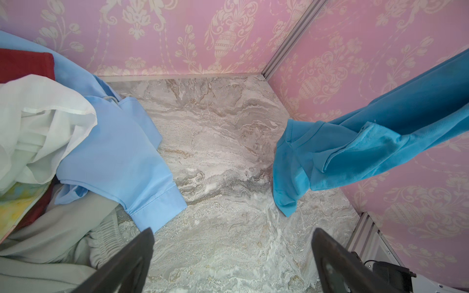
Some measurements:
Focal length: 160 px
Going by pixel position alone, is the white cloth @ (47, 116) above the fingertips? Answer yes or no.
Yes.
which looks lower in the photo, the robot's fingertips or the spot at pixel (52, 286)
The spot at pixel (52, 286) is lower in the photo.
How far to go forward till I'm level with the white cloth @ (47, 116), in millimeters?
182 millimeters along the approach axis.
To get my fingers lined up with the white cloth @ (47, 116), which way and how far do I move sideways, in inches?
Around 11 inches left.
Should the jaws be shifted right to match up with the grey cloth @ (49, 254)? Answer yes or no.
no
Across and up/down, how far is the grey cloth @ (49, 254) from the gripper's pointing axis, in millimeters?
It's 245 millimeters left and 136 millimeters down.
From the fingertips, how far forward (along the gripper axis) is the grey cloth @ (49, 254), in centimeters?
Approximately 8 centimeters.
